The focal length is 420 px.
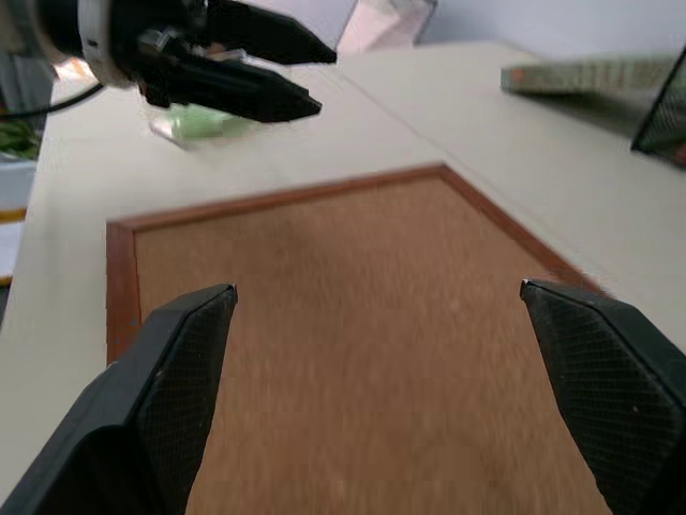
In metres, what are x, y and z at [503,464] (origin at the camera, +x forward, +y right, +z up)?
(0.181, 0.071, -0.089)

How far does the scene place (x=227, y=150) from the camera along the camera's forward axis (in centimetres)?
42.6

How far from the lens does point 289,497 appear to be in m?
0.167

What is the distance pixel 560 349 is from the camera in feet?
0.285

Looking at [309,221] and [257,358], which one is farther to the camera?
[309,221]

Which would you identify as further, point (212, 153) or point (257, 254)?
point (212, 153)

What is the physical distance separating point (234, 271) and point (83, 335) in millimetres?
91

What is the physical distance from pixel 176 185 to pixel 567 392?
35.2cm

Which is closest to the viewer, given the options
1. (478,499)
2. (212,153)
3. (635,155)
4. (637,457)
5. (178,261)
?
(637,457)

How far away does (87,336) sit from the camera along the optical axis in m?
0.229

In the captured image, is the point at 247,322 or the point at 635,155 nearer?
the point at 247,322

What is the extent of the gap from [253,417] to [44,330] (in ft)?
0.446

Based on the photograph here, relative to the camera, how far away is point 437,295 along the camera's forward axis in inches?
10.27

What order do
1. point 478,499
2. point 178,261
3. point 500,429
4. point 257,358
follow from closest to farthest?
point 478,499 → point 500,429 → point 257,358 → point 178,261

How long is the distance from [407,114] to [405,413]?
16.66 inches

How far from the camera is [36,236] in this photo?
11.87 inches

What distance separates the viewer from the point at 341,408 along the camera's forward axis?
0.653 ft

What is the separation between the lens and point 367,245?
0.297 meters

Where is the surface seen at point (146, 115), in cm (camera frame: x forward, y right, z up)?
(48.6, -22.4, 16.6)

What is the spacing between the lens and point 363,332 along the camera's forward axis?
0.236m

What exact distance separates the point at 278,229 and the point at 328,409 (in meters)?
0.149

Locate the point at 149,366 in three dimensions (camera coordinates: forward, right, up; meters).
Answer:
(0.064, -0.029, -0.017)

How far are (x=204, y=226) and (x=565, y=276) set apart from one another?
253 millimetres
